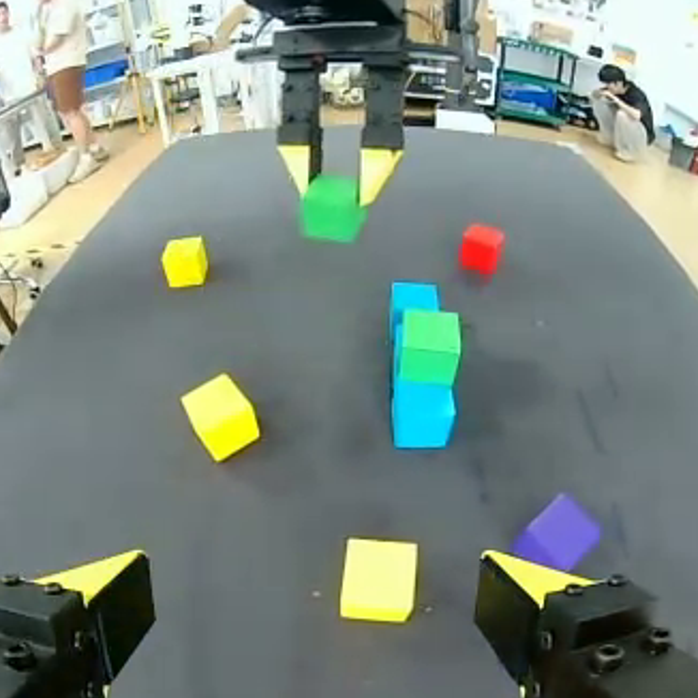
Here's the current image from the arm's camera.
1. Determine the physical width of the yellow cube at (x=219, y=410). In centimeters, please. A rough figure will do.
3 centimeters
2. Looking at this photo, is the yellow cube at (x=219, y=410) or the red cube at (x=480, y=249) farther from where the picture was taken?
The red cube
3. Which of these is closer to the viewer: the purple cube at (x=562, y=534) or the green cube at (x=429, y=352)?
The purple cube
4. The green cube at (x=429, y=352) — how wide is it in reality? In centimeters, please. A rough figure will do.
3 centimeters
